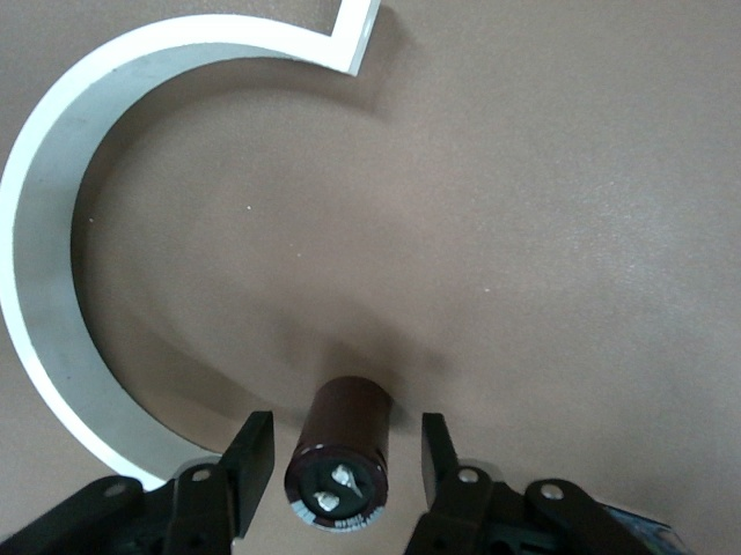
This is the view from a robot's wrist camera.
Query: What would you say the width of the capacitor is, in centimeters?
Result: Somewhere near 2.6 centimeters.
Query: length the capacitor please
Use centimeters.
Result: around 4.9 centimeters
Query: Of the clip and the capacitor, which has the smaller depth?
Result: That would be the capacitor.
